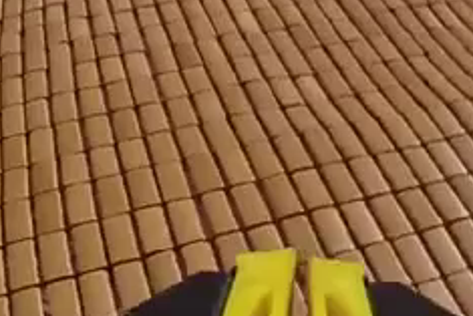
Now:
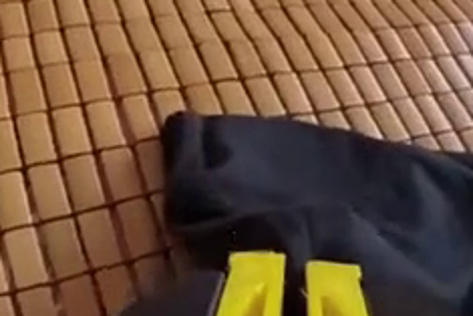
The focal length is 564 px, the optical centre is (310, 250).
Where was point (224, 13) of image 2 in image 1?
[298, 106]
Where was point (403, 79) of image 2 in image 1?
out of view
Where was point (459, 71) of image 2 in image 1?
out of view
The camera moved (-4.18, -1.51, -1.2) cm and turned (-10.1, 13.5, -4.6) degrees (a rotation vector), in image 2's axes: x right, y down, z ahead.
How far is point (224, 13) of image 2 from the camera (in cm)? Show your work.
Match in image 1: (298, 106)
Lens distortion: too large to triangulate
Depth ≈ 54.7 cm
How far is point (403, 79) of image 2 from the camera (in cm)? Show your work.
Match in image 1: out of view, so can't triangulate
Depth ≈ 58.2 cm
